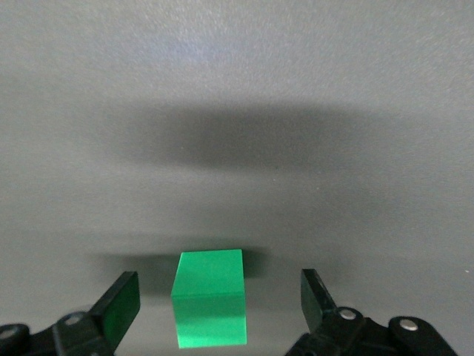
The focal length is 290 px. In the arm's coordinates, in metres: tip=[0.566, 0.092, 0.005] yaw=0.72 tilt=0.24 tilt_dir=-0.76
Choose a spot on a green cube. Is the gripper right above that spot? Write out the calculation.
Green cube: pixel (209, 307)
Going straight down, the gripper lands at: (221, 289)
Gap right in the picture ≈ -0.004 m
Gap up in the picture ≈ 0.010 m (as if seen from straight overhead; perspective puts the point's pixel below the landing spot)
Picture right, in the arm's axes = (cos(yaw), sin(yaw)) = (cos(0.72), sin(0.72)) = (0.752, 0.659)
Picture up, in the arm's axes = (-sin(yaw), cos(yaw)) = (-0.659, 0.752)
Move = gap right × picture right + gap up × picture up = -0.004 × (0.752, 0.659) + 0.010 × (-0.659, 0.752) = (-0.010, 0.005) m
Target = tip + move = (0.566, 0.092) + (-0.010, 0.005) = (0.556, 0.097) m
Length of the move = √((-0.010)² + 0.005²) = 0.011 m
Lined up (within 0.02 m)? 0.011 < 0.02, so yes
